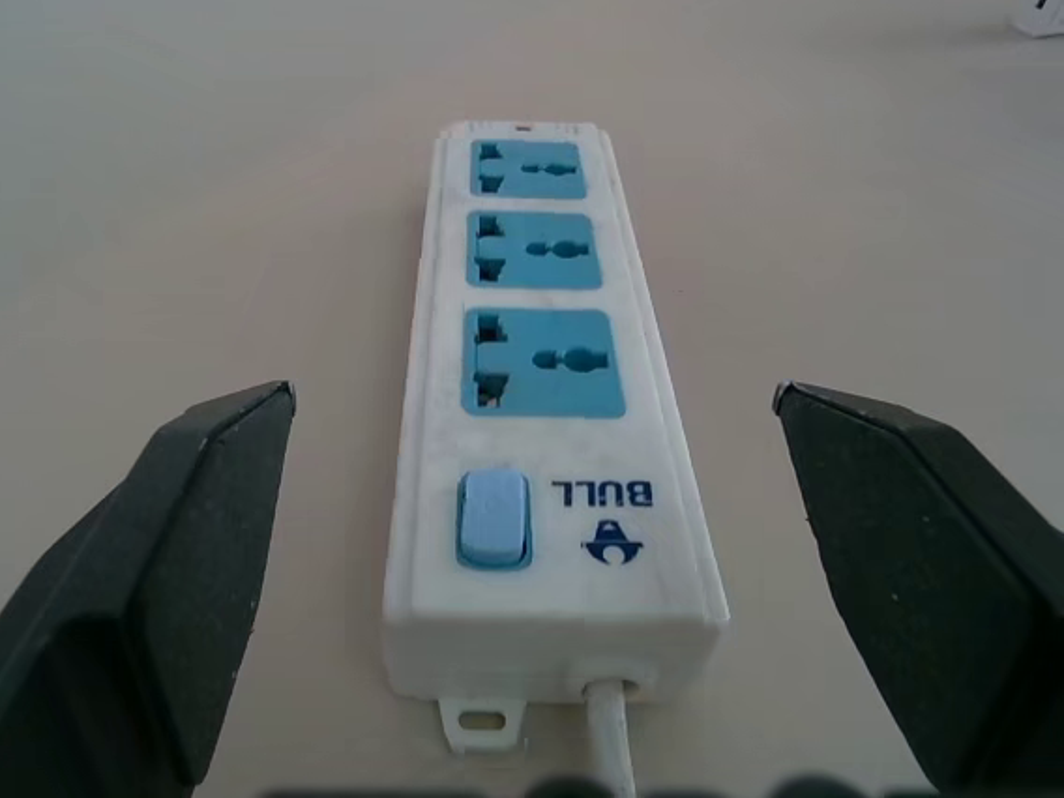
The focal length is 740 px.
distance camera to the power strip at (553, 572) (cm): 11.9
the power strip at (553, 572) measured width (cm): 5.6
